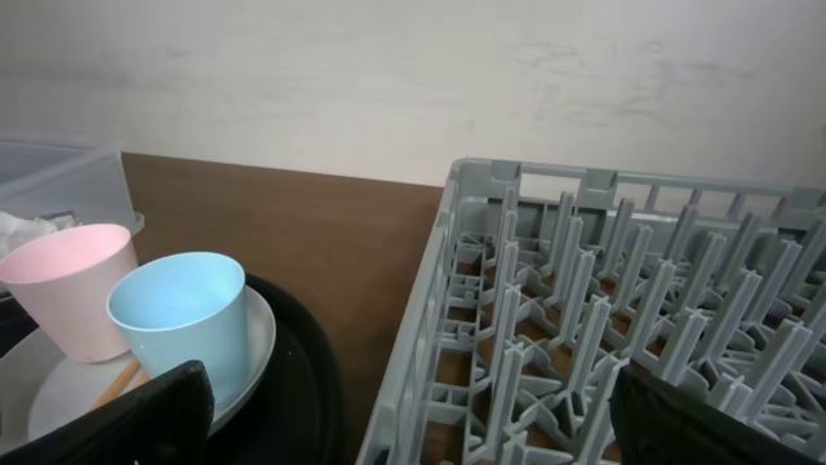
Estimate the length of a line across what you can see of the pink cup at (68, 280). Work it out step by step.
Actual size: about 9.4 cm
Edges: (68, 229), (68, 355)
Apparent size = 355 - 229 = 126 px
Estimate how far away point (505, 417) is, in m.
0.237
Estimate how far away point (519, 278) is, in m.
0.399
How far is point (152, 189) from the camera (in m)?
0.613
